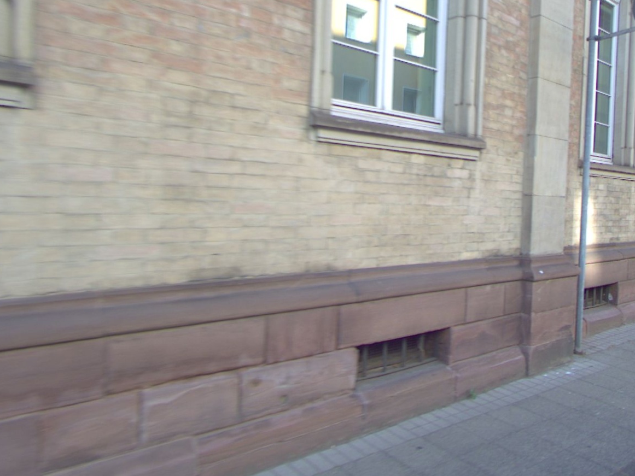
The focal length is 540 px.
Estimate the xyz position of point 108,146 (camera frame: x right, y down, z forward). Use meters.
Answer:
(-0.90, -0.39, 2.47)

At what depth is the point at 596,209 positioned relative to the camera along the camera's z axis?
222 inches

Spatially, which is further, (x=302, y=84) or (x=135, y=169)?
(x=302, y=84)

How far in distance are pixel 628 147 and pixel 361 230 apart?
15.2ft

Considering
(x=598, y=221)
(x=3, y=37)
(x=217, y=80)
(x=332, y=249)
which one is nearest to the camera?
(x=3, y=37)

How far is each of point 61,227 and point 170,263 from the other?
0.48 meters

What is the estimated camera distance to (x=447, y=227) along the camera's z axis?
12.4ft

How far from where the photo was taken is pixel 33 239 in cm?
231

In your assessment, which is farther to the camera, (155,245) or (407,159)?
(407,159)

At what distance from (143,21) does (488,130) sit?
2.56m

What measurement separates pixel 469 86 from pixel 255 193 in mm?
1933

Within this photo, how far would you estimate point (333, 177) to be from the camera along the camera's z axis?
3180 mm

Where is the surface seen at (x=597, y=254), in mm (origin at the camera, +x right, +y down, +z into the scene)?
(2999, 176, 5540)

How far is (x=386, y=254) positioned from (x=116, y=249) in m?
1.62

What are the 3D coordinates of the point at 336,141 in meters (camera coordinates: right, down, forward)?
(0.11, -0.55, 3.17)

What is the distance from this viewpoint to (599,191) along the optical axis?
566 cm

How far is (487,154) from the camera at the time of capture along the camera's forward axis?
13.1 feet

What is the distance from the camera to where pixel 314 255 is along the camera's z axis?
3.12 meters

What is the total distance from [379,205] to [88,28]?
183 centimetres

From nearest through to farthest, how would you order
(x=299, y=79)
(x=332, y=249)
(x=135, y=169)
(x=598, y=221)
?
(x=135, y=169), (x=299, y=79), (x=332, y=249), (x=598, y=221)

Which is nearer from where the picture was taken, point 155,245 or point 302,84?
point 155,245

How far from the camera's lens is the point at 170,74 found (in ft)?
8.49

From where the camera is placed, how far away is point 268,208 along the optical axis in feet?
9.68
